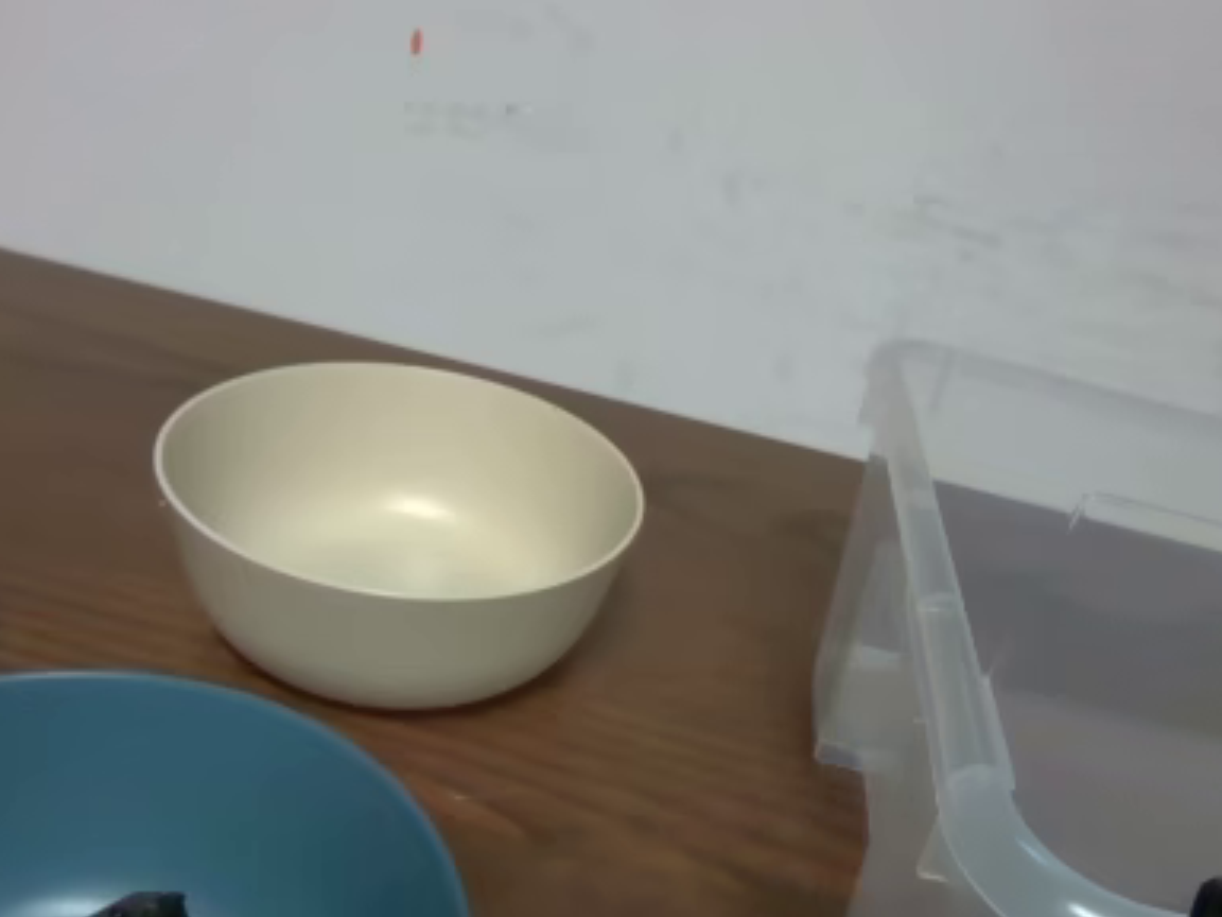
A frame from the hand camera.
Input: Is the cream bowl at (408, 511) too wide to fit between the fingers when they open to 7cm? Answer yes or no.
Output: yes
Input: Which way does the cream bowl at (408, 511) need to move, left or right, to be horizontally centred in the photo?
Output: right
